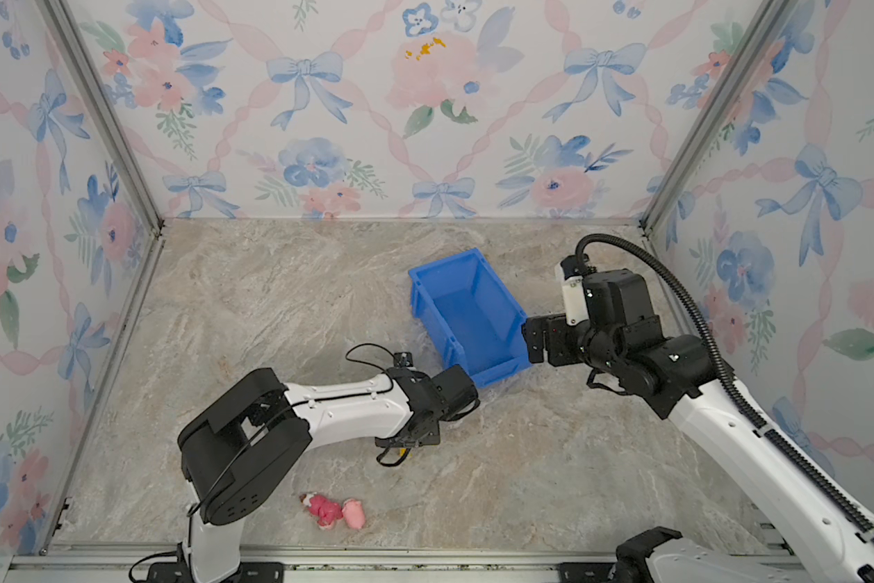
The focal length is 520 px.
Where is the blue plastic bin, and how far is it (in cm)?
(460, 303), 107.5 cm
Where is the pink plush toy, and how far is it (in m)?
(326, 512), 0.793 m
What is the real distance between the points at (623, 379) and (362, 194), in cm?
77.2
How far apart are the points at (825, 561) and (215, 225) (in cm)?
113.9
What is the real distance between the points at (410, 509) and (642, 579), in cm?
32.9
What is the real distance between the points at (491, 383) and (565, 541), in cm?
27.1
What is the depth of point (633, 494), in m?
0.845
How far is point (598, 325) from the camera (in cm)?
60.6
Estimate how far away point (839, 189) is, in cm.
75.9
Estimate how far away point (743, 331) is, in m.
0.956
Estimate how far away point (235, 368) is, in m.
0.990
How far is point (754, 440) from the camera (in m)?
0.467
